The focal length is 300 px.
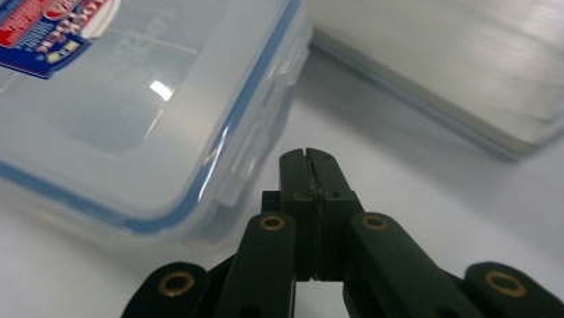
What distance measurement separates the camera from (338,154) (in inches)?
6.87

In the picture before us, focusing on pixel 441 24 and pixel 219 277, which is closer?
pixel 219 277

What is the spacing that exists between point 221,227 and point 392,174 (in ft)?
0.322

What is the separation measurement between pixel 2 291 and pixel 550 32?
36.0 centimetres

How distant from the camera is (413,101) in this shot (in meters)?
0.186

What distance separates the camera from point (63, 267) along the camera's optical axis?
0.156m

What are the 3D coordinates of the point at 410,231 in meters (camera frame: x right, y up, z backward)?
(0.066, -0.037, -0.154)

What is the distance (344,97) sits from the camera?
0.192m

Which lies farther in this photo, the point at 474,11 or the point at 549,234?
the point at 474,11

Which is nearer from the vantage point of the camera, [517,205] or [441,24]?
[517,205]

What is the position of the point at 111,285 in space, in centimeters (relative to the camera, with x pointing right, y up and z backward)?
(-8.7, -6.5, -15.2)

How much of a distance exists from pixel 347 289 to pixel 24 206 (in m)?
0.190

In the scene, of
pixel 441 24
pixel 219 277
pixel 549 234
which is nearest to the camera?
pixel 219 277

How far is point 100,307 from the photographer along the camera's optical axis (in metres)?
0.147

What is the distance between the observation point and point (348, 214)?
0.079 metres

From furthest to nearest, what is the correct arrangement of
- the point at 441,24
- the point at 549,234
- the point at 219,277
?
the point at 441,24
the point at 549,234
the point at 219,277

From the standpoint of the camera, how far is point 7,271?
0.515 feet

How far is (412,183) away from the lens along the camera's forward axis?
16.4cm

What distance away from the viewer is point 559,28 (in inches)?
7.96

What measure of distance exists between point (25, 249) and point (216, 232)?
0.105 m

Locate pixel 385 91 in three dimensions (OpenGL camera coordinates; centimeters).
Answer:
(6.6, 4.3, -19.1)

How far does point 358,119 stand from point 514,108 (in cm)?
9.0
